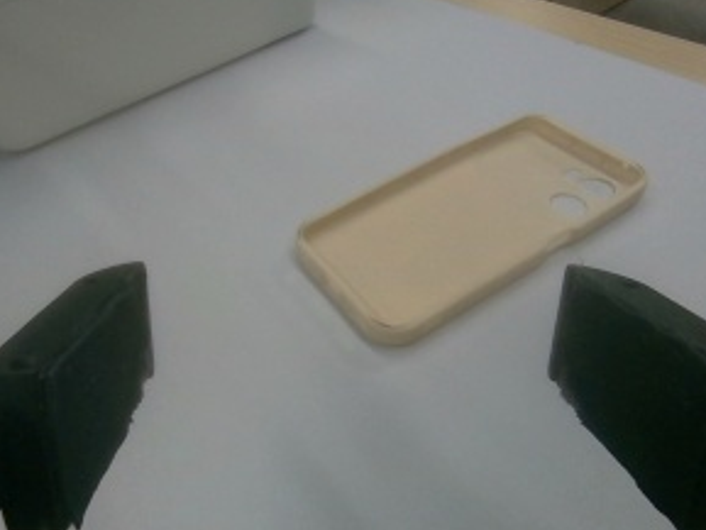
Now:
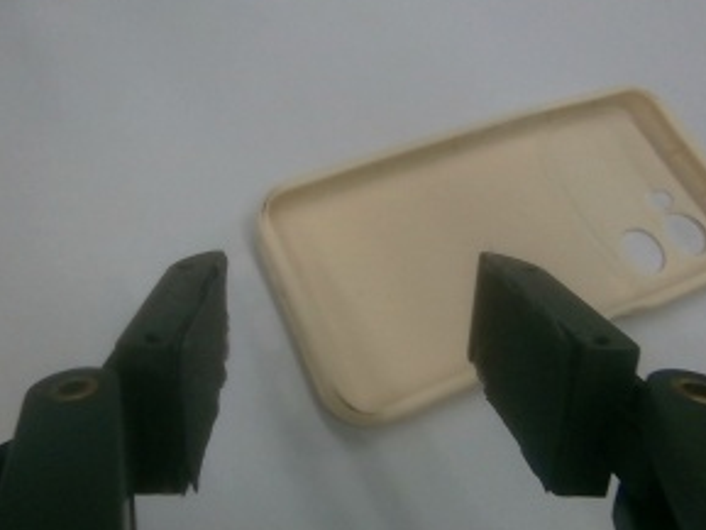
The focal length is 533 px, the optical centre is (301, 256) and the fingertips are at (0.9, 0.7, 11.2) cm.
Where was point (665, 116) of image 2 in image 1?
[556, 125]
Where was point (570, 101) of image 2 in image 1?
[487, 133]
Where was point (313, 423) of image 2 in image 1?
[366, 348]
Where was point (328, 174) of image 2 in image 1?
[337, 208]
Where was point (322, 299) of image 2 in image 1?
[353, 279]
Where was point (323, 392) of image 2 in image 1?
[366, 326]
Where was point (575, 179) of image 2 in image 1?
[507, 177]
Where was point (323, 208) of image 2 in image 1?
[340, 230]
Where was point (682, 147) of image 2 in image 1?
[576, 140]
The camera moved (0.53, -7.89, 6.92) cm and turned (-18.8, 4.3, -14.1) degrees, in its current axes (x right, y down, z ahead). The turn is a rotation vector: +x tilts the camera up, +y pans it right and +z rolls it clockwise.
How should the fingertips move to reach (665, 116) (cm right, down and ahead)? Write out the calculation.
In image 1: (556, 125)
Lens distortion: small
Without the rotation = (556, 125) rotated by (18.8, -4.3, 14.1) degrees = (585, -1)
Parallax in y = -1 − 116 = -117 px
Pixels from centre = -1 − 256 = -257 px
Depth = (focal length × move down − pixels from centre × move ahead) / parallax = (533 × (-7.89) − (-257) × 6.92) / (-117) = (-4205.37 − (-1778.44)) / (-117) = -2426.93 / (-117) = 20.7 cm
Right of the camera ≈ 14.3 cm
Down from the camera ≈ -5.5 cm
Offset = (right, down, depth) − fingertips = (14.3, -5.5, 20.7) − (0.9, 0.7, 11.2) = (13.4, -6.2, 9.5) cm
Would the fingertips close on that exact spot? no
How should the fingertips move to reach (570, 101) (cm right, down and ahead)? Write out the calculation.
In image 1: (487, 133)
Lens distortion: small
Without the rotation = (487, 133) rotated by (18.8, -4.3, 14.1) degrees = (513, -13)
Parallax in y = -13 − 101 = -114 px
Pixels from centre = -13 − 256 = -269 px
Depth = (focal length × move down − pixels from centre × move ahead) / parallax = (533 × (-7.89) − (-269) × 6.92) / (-114) = (-4205.37 − (-1861.48)) / (-114) = -2343.89 / (-114) = 20.6 cm
Right of the camera ≈ 10.5 cm
Down from the camera ≈ -6.1 cm
Offset = (right, down, depth) − fingertips = (10.5, -6.1, 20.6) − (0.9, 0.7, 11.2) = (9.6, -6.8, 9.4) cm
Would the fingertips close on that exact spot? no
